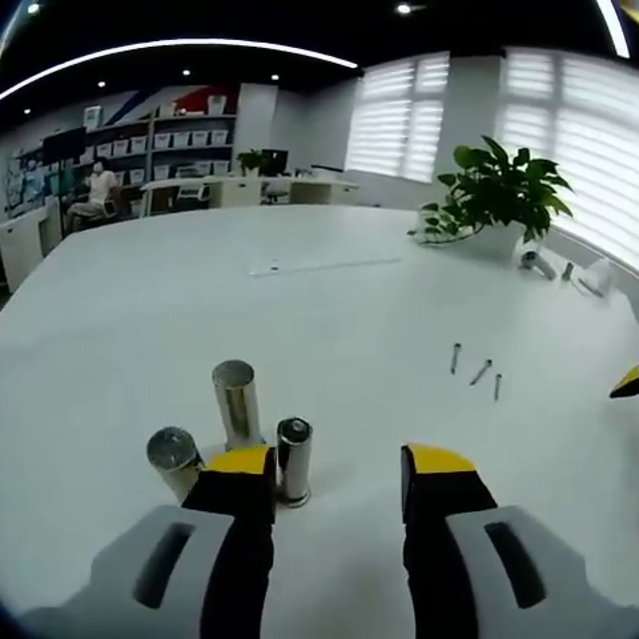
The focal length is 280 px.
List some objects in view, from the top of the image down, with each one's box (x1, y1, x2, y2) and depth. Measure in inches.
white window blind: [346, 53, 449, 182], 105.5 in
white storage bin: [208, 96, 226, 116], 127.9 in
white storage bin: [210, 129, 228, 146], 141.6 in
white storage bin: [192, 130, 209, 146], 134.6 in
white storage bin: [173, 132, 190, 148], 129.0 in
green potted plant: [410, 136, 572, 252], 23.7 in
white storage bin: [130, 136, 146, 154], 115.7 in
green potted plant: [237, 149, 264, 176], 103.5 in
white storage bin: [212, 161, 230, 176], 152.7 in
white storage bin: [153, 165, 170, 181], 133.6 in
white desk: [141, 176, 358, 217], 91.7 in
silver metal cylinder: [212, 359, 265, 450], 4.5 in
silver metal cylinder: [277, 417, 313, 507], 4.0 in
silver metal cylinder: [146, 427, 204, 503], 3.1 in

